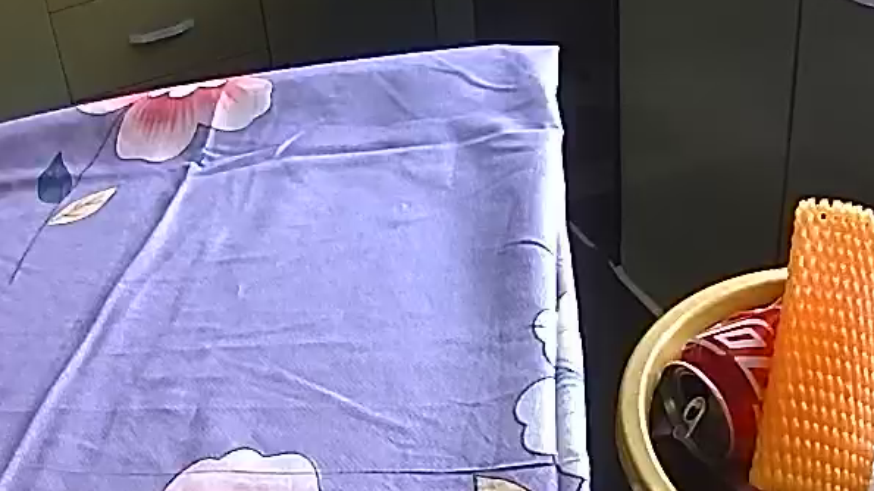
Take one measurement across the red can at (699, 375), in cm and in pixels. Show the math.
Physical span ≈ 4.9 cm
Edges: (664, 369), (763, 388)
Span in the image = sqrt((763 - 664)^2 + (388 - 369)^2) = 101 px
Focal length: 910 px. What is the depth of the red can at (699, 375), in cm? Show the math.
Depth = focal length * physical span / span in the image = 910 * 4.9 / 101 = 44.1 cm
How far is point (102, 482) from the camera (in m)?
0.331
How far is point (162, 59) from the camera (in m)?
1.807
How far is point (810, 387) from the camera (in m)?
0.400
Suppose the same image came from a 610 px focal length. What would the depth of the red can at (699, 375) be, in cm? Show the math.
Depth = focal length * physical span / span in the image = 610 * 4.9 / 101 = 29.6 cm
